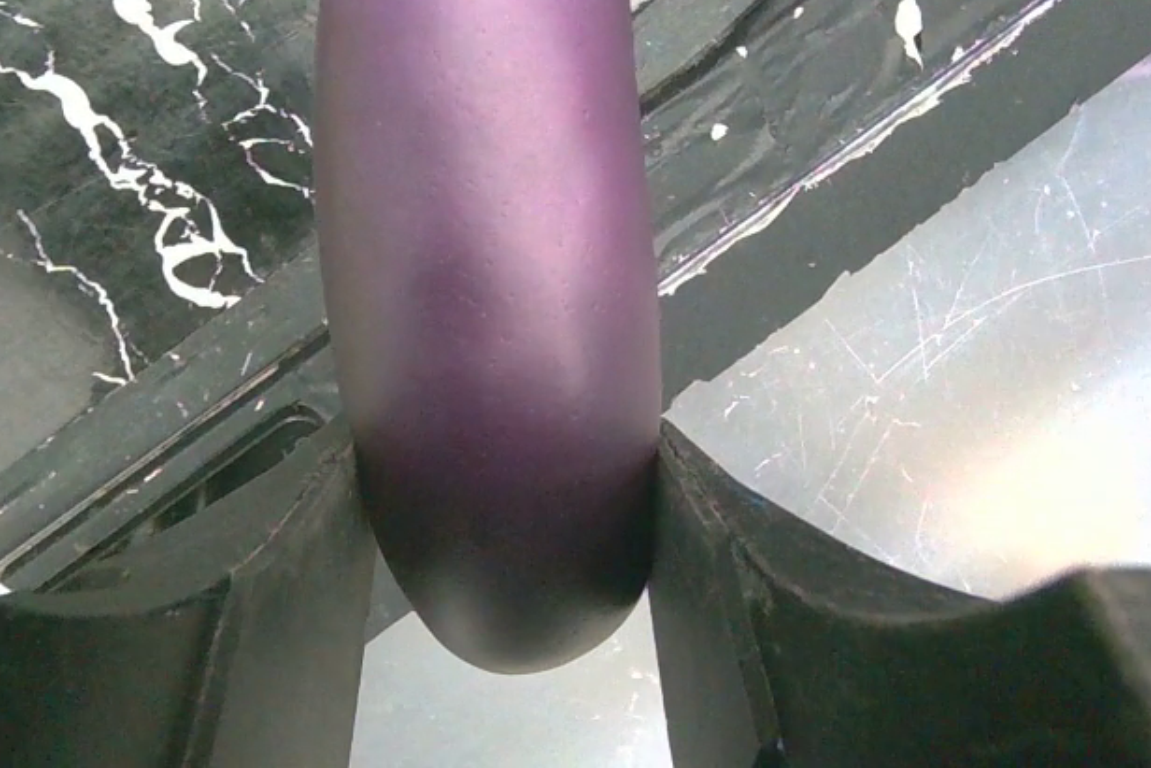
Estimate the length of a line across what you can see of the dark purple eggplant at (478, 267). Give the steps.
True size ≈ 4.7 cm
Opposite edges: (323, 278), (653, 256)
Size in the image = sqrt((653 - 323)^2 + (278 - 256)^2) = 331 px
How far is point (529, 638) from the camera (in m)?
0.121
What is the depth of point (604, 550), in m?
0.118
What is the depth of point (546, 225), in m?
0.103
